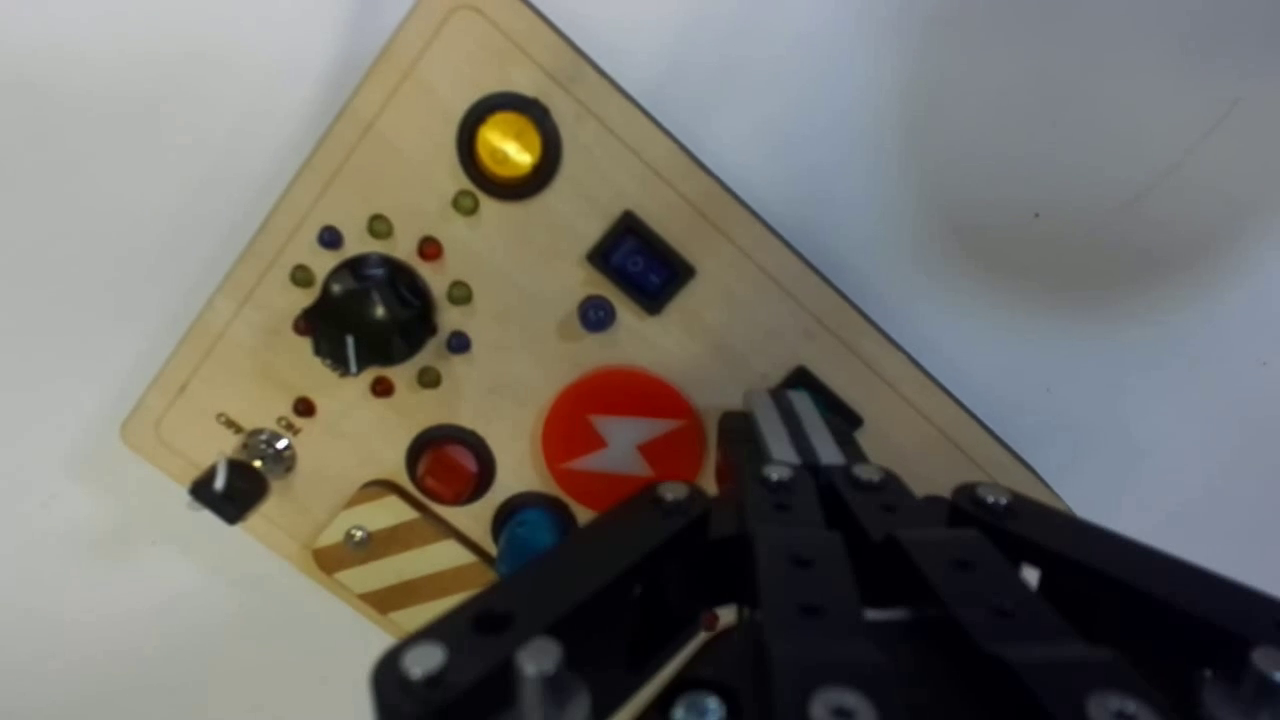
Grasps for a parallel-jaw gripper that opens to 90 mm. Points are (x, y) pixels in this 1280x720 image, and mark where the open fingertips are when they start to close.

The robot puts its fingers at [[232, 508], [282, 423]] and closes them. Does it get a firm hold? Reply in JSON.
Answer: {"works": true}

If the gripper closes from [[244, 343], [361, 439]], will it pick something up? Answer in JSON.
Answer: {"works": false, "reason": "misses"}

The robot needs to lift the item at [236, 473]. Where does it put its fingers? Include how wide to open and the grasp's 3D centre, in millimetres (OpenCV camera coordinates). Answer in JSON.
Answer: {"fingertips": [[196, 429], [319, 505]], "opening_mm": 34, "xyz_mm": [-93, 26, 179]}

